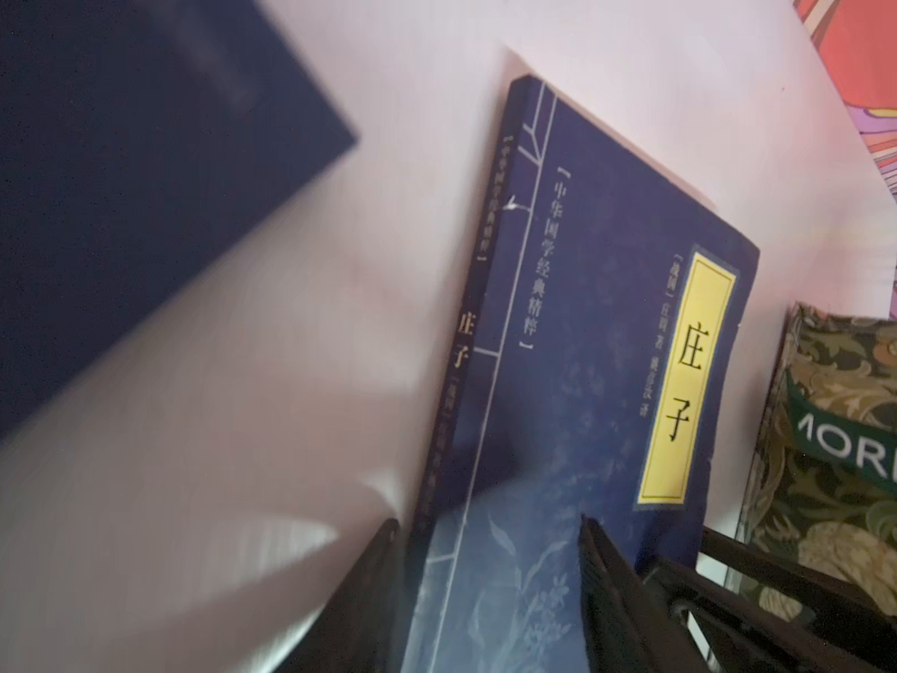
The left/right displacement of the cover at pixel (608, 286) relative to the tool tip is 39 millimeters to the right.
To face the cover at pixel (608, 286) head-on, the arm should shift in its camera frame up.
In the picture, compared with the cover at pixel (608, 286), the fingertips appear lower.
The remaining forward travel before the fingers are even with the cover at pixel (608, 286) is 53 millimeters.
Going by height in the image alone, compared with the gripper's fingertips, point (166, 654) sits lower.
